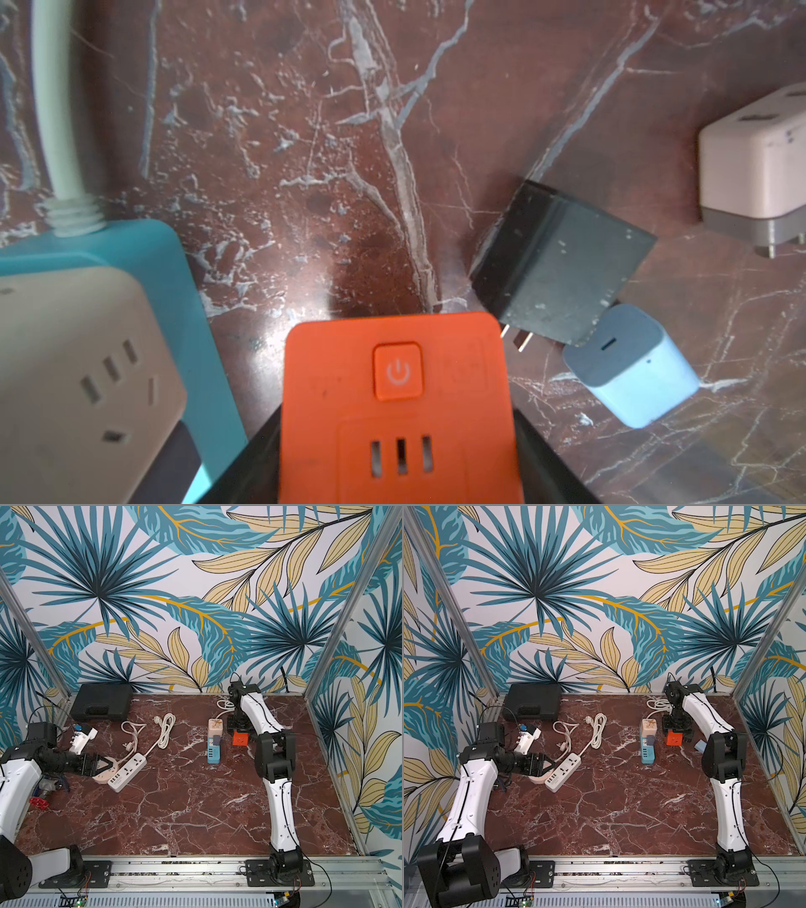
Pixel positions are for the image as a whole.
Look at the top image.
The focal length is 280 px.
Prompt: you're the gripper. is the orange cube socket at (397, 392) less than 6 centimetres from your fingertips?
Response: yes

